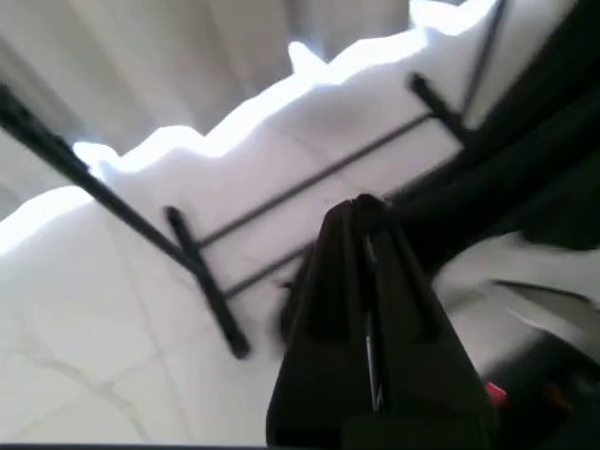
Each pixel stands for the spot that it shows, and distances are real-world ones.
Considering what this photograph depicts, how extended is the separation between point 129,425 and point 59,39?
754mm

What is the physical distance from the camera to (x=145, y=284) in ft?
2.971

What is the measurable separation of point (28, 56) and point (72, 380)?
2.106 ft

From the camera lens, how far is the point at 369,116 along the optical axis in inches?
40.21

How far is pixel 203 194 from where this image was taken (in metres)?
0.976

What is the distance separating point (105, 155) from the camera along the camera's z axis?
1.032m

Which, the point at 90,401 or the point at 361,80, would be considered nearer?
the point at 90,401

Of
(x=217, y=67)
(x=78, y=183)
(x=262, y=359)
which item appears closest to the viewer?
(x=78, y=183)

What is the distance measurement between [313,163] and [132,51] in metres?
0.457

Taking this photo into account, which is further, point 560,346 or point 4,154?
point 4,154

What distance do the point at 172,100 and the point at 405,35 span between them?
0.641m

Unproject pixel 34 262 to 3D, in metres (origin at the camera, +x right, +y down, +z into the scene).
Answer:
(-0.593, 0.085, 0.944)

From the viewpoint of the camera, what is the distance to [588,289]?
80.9cm

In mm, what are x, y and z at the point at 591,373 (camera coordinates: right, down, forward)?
(423, 216, 565)

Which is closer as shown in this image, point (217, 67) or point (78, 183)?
point (78, 183)

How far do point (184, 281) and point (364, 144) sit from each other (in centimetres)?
52.6

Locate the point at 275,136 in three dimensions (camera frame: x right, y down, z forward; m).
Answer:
(-0.059, -0.219, 1.017)

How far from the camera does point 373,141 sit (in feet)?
3.258

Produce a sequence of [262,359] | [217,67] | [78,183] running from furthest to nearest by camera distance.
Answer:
[217,67] > [262,359] > [78,183]

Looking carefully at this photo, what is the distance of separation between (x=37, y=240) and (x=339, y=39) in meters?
0.891

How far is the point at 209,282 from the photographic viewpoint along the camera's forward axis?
0.862m

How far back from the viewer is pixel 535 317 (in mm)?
597

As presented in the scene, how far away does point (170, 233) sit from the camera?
94.7 centimetres
